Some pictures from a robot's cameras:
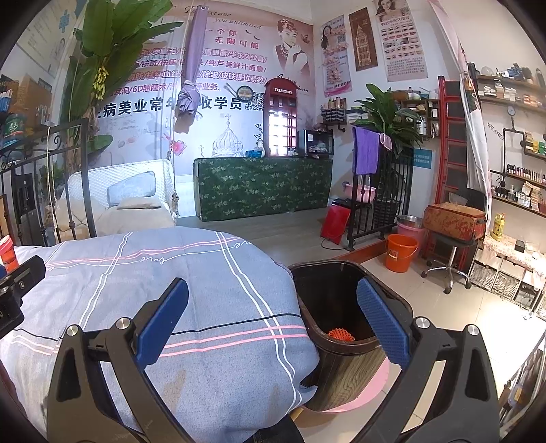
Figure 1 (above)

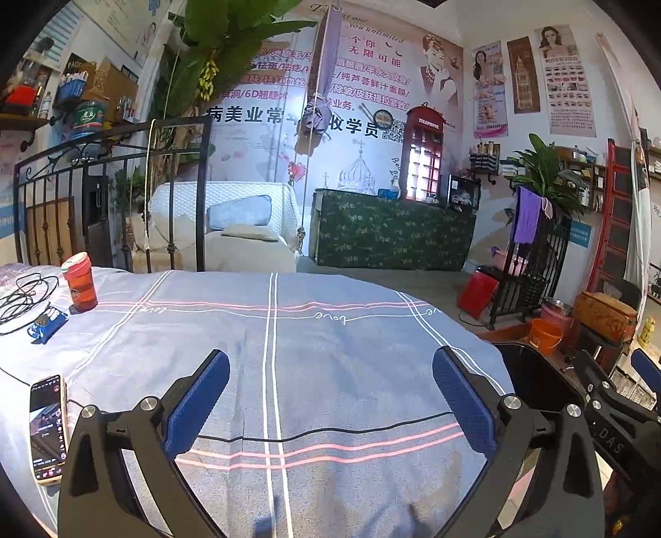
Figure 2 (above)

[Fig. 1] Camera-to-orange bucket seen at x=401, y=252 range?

Roughly 1.48 meters from the viewpoint.

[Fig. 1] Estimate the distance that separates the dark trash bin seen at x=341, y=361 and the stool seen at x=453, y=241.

1.46 meters

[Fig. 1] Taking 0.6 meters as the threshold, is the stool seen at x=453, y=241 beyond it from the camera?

Yes.

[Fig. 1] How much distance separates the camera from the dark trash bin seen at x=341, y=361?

Somewhere near 0.27 meters.

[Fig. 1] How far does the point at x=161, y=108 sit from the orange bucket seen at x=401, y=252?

Around 3.09 meters, point to point.

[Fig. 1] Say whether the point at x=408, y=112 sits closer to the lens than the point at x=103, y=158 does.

Yes.

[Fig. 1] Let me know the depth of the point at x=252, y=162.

About 2.48 meters.

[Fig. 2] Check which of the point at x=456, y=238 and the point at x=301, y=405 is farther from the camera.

The point at x=456, y=238 is farther.

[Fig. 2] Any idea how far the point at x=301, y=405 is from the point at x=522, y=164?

2.92 meters or so.

